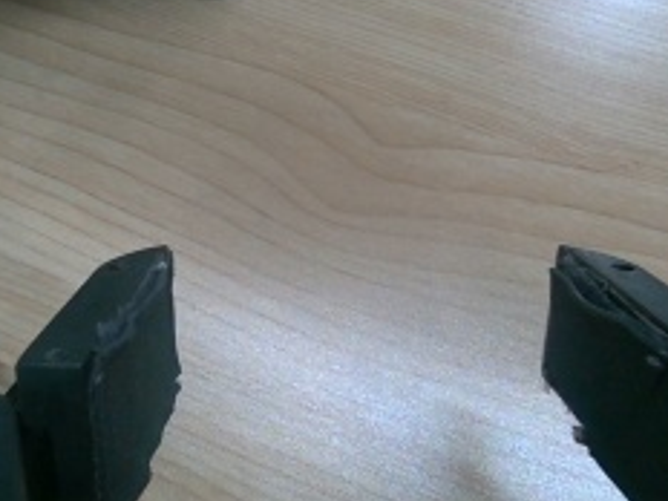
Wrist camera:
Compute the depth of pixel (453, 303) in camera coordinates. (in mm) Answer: 155 millimetres
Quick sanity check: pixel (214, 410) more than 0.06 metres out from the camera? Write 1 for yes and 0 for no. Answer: 1
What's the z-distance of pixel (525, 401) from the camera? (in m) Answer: 0.144 metres
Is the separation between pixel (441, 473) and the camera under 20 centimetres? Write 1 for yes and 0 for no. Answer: 1
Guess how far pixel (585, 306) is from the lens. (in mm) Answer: 88 millimetres
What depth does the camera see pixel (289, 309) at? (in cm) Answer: 15.5 centimetres
